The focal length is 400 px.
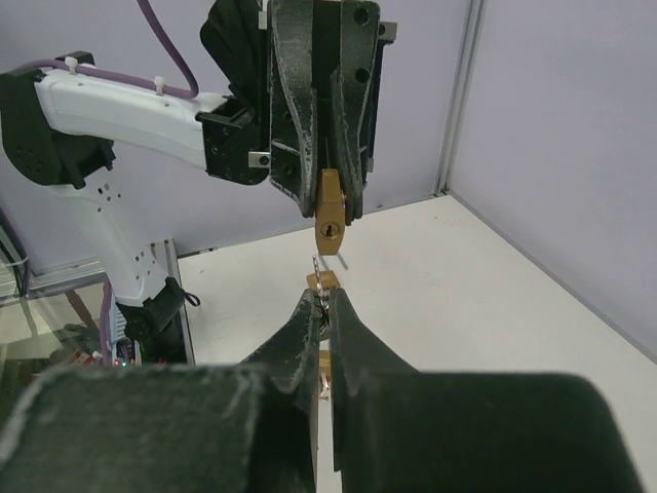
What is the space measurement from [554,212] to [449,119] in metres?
0.355

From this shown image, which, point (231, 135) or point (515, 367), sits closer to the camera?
point (231, 135)

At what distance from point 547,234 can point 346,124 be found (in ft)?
2.553

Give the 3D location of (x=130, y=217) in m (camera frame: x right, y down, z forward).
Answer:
(-0.265, -0.043, 0.529)

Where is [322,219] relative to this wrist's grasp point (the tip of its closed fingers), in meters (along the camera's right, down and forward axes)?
(-0.002, -0.030, 0.017)

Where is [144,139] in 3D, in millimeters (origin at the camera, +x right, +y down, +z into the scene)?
(-178, -105, 380)

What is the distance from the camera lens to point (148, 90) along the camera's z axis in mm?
369

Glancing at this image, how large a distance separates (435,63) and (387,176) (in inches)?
11.30

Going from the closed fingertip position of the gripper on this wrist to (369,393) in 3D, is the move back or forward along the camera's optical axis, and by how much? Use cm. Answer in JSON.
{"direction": "back", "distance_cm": 11.3}

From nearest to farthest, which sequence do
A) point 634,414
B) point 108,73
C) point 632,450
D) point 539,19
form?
1. point 108,73
2. point 632,450
3. point 634,414
4. point 539,19

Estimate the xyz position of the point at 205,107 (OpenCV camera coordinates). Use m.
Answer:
(-0.110, -0.126, 0.354)

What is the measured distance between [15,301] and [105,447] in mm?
974

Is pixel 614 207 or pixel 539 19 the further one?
pixel 539 19

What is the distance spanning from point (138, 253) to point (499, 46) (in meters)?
0.802

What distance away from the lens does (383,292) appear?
2.558ft

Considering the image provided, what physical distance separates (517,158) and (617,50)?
0.266 m

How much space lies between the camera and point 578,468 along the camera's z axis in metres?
0.030

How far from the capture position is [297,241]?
90.4 cm

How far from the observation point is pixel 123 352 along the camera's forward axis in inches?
26.75

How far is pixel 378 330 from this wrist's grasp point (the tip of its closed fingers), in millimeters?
578

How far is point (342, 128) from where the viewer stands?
0.618 feet

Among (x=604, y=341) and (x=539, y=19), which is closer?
(x=604, y=341)

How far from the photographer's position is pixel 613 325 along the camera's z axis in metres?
0.720

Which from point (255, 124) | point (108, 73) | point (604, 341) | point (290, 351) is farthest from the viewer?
point (604, 341)

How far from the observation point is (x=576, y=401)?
3.3cm

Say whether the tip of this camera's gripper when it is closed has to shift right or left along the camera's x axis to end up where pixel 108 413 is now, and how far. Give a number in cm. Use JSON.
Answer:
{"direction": "left", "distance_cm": 1.7}

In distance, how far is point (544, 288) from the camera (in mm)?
787
